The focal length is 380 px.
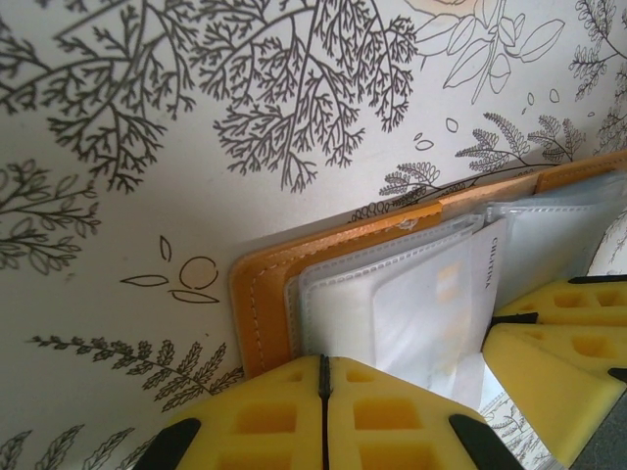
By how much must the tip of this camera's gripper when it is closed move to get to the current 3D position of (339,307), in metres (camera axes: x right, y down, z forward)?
(0.003, -0.017, -0.004)

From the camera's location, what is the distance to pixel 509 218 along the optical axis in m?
0.12

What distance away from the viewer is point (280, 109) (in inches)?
2.81

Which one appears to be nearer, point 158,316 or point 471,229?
point 158,316

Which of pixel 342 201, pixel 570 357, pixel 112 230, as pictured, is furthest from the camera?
pixel 570 357

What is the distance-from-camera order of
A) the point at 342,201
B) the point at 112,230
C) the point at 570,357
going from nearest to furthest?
the point at 112,230, the point at 342,201, the point at 570,357

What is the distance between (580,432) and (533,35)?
4.40 inches

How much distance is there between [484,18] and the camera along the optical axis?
9.1 centimetres

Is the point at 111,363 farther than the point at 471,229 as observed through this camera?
No

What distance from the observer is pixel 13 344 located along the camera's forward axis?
2.39 inches

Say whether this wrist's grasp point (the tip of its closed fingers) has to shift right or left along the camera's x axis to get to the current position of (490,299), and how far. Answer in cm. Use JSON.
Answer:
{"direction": "right", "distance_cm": 5.5}

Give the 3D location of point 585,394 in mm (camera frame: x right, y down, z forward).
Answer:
(73, 43, 103)

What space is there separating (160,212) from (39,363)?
3.2cm

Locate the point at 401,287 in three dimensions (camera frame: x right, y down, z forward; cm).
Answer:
(2.1, 1.3, 9.7)

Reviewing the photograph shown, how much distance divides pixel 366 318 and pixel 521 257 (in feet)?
0.22

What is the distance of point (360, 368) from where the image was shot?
81 millimetres

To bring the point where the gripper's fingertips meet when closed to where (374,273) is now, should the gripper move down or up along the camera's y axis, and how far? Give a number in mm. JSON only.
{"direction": "up", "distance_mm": 25}

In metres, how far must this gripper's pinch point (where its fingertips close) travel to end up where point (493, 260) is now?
0.06

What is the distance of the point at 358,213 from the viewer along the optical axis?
0.299 ft

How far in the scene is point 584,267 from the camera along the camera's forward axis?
166 millimetres

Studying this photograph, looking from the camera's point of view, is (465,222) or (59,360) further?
(465,222)

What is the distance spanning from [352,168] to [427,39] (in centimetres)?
3.3

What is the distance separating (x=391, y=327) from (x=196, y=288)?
0.05 metres

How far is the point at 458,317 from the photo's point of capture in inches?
4.56

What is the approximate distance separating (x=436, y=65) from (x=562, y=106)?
0.210 feet

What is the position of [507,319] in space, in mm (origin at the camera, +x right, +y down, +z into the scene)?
(66, 29, 130)

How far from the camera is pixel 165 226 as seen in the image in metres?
0.07
